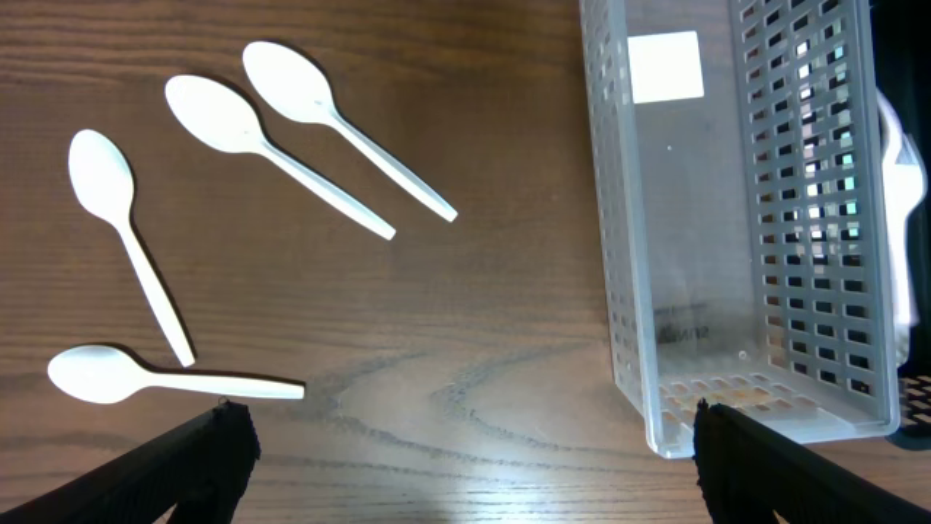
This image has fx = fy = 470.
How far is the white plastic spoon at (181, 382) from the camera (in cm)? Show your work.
Physical size ~ 16.7 cm
Opposite edges: (48, 368), (302, 396)
Apparent size = sqrt((302 - 48)**2 + (396 - 368)**2) = 256 px
Depth = focal length * physical size / apparent size = 470 * 16.7 / 256 = 30.7 cm
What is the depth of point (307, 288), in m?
0.313
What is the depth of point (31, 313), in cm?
30.7
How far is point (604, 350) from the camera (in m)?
0.322
